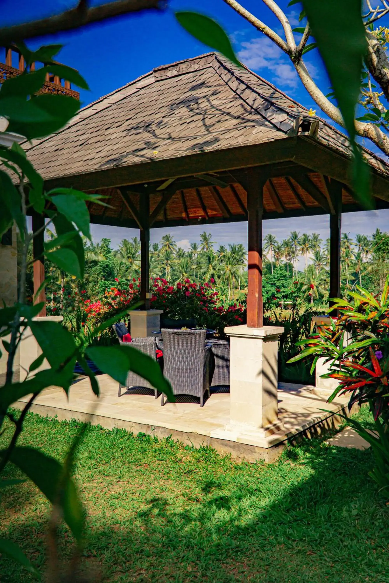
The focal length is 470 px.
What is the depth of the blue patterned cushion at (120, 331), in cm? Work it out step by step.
Endpoints: (115, 323), (122, 340)
Real span ≈ 29.6 cm
Span in the image = √((122 - 115)² + (340 - 323)²) = 18 px
Distance = focal length · real span / span in the image = 470 · 29.6 / 18 = 772.9 cm
